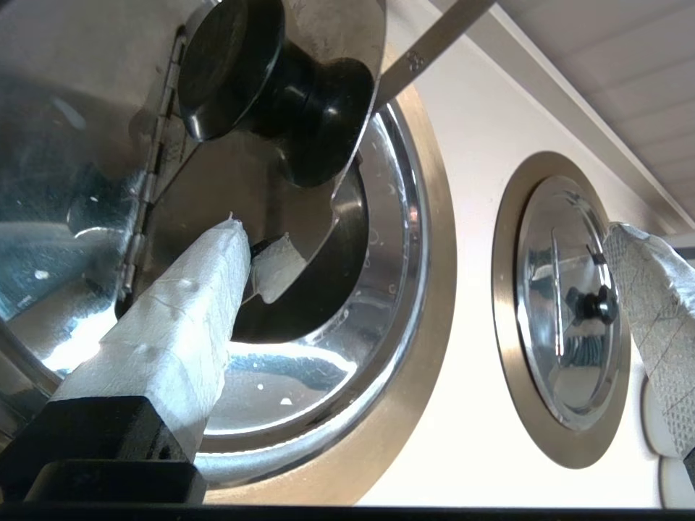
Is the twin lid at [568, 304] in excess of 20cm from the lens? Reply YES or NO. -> YES
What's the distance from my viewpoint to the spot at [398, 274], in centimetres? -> The spot at [398, 274] sits about 28.4cm away.
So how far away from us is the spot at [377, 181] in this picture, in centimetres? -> About 28.7cm.
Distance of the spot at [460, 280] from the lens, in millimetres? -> That's 335mm.
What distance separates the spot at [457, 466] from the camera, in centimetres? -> It's roughly 29.7cm from the lens.
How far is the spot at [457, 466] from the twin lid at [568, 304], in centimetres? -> The distance is about 20.4cm.
